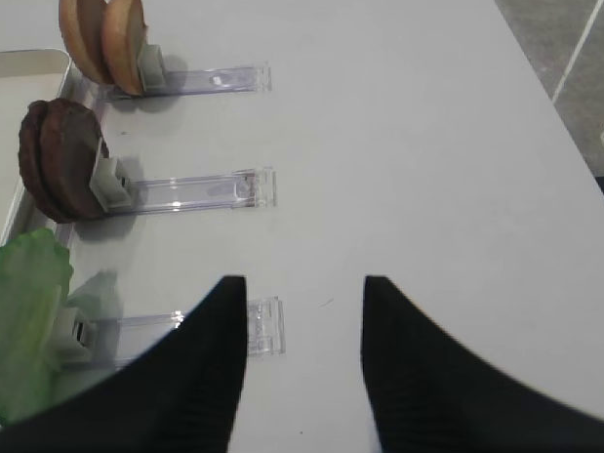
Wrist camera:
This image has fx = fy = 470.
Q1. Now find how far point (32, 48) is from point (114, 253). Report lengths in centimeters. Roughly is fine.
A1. 31

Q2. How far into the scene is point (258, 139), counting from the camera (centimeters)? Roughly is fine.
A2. 44

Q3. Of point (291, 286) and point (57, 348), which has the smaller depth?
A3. point (57, 348)

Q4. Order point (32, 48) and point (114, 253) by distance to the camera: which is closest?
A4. point (114, 253)

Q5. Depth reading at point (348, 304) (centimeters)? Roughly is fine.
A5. 35

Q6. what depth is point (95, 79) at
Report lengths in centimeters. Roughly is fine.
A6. 43

